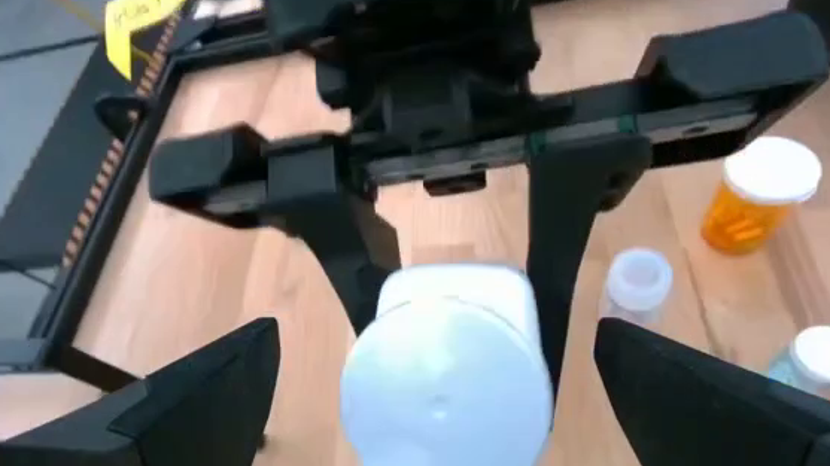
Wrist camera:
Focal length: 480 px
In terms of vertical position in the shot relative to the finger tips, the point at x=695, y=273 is further up.
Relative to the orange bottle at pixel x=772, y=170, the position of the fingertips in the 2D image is lower.
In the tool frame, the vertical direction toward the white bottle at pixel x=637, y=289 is down.
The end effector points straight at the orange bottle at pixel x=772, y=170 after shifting 20.3 centimeters right and 1.3 centimeters up.
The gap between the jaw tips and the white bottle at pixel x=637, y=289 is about 19.6 centimeters.
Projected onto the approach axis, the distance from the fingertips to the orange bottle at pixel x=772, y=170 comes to 17.3 centimeters.
